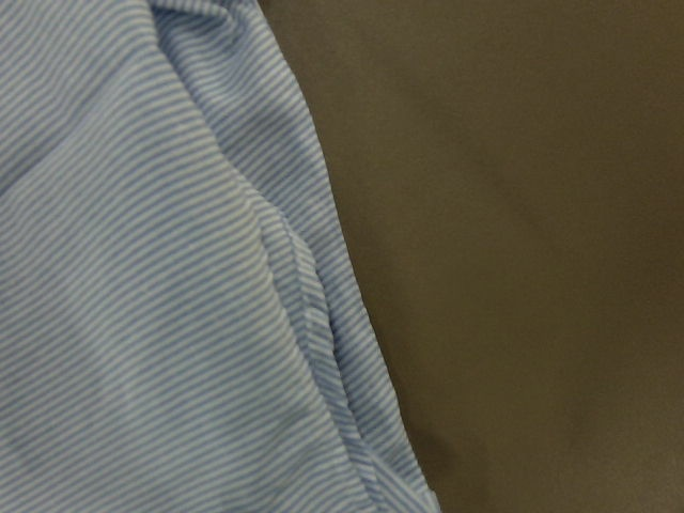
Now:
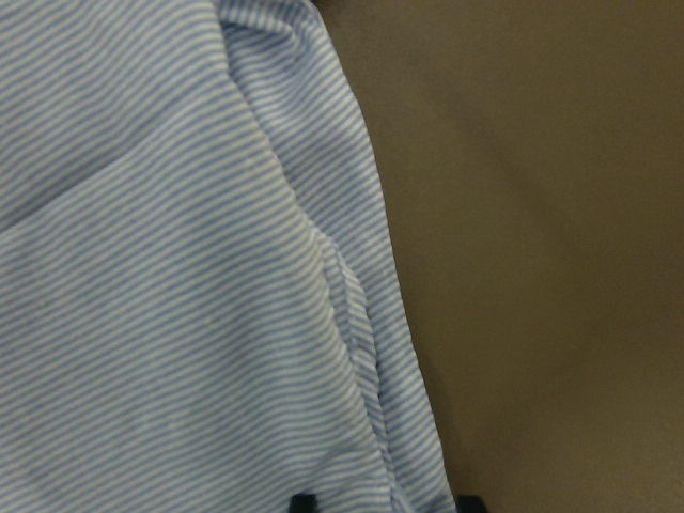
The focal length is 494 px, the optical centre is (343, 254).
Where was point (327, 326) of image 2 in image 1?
[267, 288]
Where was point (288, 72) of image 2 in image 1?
[227, 52]
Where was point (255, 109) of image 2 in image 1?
[197, 88]
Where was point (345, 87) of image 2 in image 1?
[282, 62]
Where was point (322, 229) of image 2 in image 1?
[269, 199]
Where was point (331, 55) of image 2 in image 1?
[267, 33]
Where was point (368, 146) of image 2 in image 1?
[308, 118]
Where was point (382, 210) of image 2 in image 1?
[325, 176]
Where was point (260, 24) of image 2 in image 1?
[196, 8]
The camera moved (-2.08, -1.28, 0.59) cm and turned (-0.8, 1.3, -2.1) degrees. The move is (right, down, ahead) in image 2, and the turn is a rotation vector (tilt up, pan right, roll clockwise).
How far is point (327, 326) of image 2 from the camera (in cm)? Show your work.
Same point in image 1: (267, 288)
Lens distortion: small
With the camera's turn undone = (267, 288) rotated by (0.8, -1.3, 2.1) degrees = (254, 278)
Parallax in x = 254 − 327 = -73 px
Pixels from centre = 254 − 343 = -89 px
Depth = (focal length × move right − pixels from centre × move ahead) ÷ parallax = (494 × (-2.08) − (-89) × 0.59) ÷ (-73) = (-1027.52 − (-52.51)) ÷ (-73) = -975.01 ÷ (-73) = 13.4 cm
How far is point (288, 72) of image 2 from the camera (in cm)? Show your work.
Same point in image 1: (227, 52)
Lens distortion: small
With the camera's turn undone = (227, 52) rotated by (0.8, -1.3, 2.1) degrees = (222, 38)
Parallax in x = 222 − 288 = -66 px
Pixels from centre = 222 − 343 = -121 px
Depth = (focal length × move right − pixels from centre × move ahead) ÷ parallax = (494 × (-2.08) − (-121) × 0.59) ÷ (-66) = (-1027.52 − (-71.39)) ÷ (-66) = -956.13 ÷ (-66) = 14.5 cm
